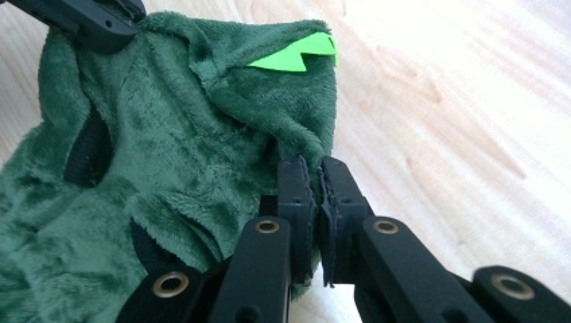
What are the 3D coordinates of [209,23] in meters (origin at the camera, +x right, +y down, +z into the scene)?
(-0.036, -0.066, 0.141)

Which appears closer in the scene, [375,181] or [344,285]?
[344,285]

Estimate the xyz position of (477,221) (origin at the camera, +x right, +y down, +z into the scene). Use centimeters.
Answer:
(11.7, 3.7, 17.7)

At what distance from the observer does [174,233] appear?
0.11m

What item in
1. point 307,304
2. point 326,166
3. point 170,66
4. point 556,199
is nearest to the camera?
point 326,166

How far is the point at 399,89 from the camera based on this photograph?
0.21 meters

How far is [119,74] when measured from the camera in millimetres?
128

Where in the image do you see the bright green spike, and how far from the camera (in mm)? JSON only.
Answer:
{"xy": [296, 57], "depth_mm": 113}

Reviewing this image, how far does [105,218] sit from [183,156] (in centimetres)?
5.1

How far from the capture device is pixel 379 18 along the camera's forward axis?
22.9 cm

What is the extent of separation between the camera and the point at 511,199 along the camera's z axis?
7.14 inches

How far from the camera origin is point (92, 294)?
0.415 feet

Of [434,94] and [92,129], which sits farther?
[434,94]

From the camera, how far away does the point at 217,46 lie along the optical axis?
13.5 centimetres

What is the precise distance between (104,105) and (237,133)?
2.55 inches

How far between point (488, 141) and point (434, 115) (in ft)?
0.13

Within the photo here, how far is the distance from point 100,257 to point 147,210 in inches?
1.63

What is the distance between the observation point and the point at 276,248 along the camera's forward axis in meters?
0.06
